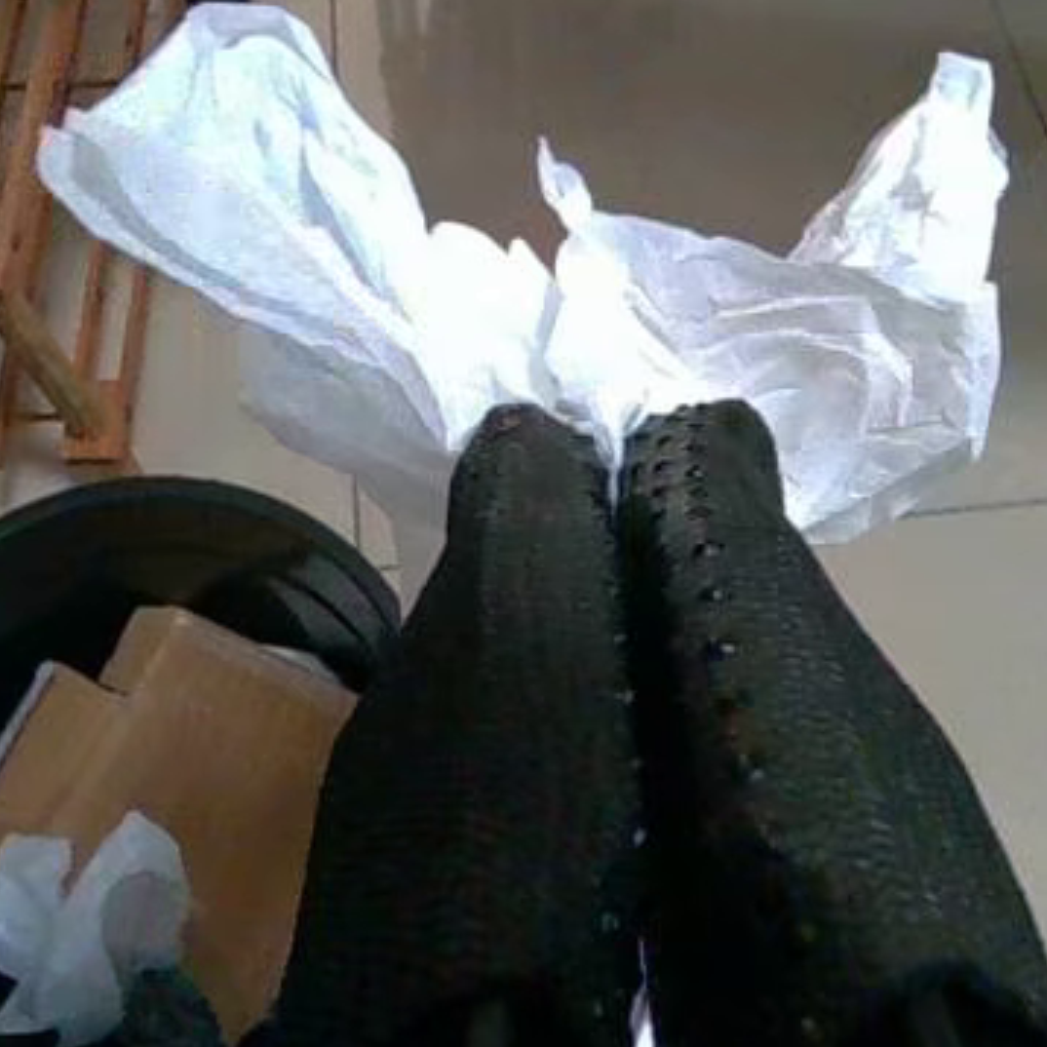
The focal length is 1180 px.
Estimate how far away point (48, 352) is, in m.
0.58
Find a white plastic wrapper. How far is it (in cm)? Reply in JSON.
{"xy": [223, 168], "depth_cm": 10.7}
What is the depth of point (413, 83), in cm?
88.7
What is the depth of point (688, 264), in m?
0.12
